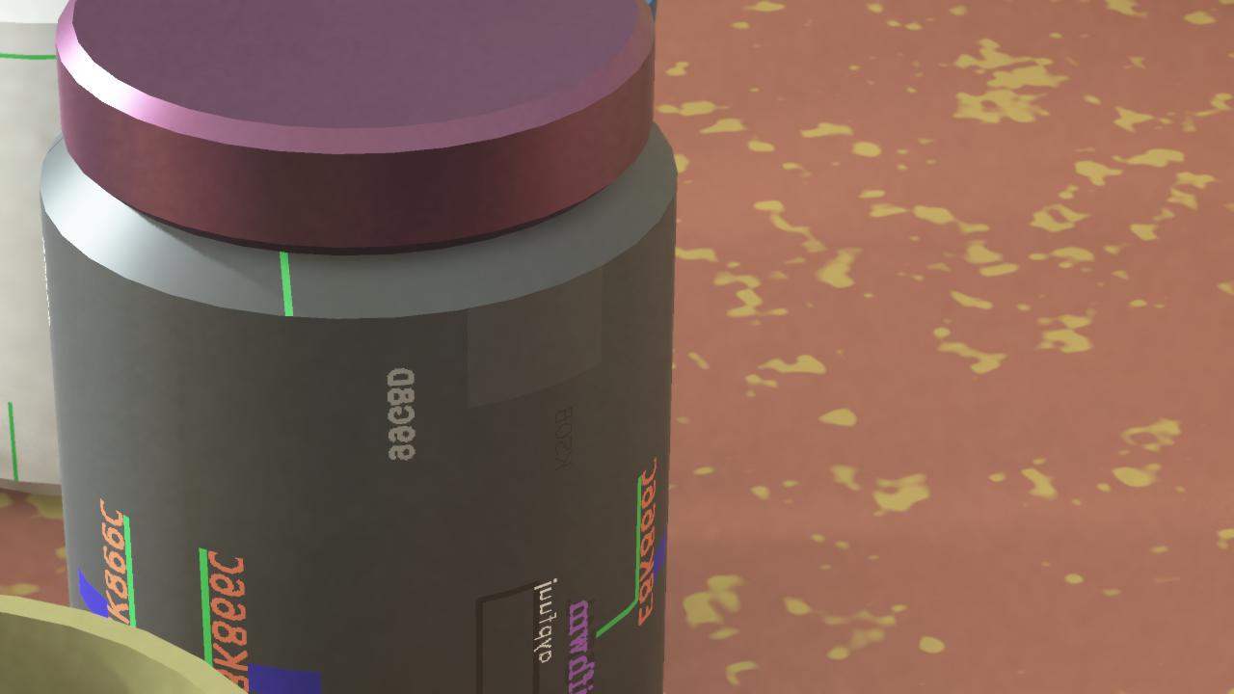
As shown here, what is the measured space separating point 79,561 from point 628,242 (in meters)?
0.078

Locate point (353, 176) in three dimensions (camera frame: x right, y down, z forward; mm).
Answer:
(-28, -18, 358)

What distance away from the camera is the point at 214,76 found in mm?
368

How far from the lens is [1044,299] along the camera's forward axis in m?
0.622

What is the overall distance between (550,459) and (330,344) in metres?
0.031

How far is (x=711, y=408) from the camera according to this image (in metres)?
0.586

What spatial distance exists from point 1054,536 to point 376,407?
20.9 centimetres

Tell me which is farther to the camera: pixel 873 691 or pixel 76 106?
pixel 873 691

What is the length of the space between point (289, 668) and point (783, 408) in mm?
213

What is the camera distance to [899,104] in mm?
695

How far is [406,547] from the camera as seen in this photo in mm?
377

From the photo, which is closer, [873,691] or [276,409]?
[276,409]

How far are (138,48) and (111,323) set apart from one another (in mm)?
30

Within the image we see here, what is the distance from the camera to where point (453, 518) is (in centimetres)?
37.7

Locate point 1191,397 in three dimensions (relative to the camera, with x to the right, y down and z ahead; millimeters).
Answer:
(100, 9, 592)

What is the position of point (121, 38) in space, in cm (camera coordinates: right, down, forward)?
(-5.5, -3.4, 37.6)

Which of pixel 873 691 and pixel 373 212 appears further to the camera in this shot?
pixel 873 691

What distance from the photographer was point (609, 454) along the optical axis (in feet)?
1.273

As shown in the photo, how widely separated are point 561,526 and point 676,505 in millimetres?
173

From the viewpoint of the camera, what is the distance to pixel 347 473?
0.372 meters

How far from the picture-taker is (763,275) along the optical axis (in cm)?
62.9
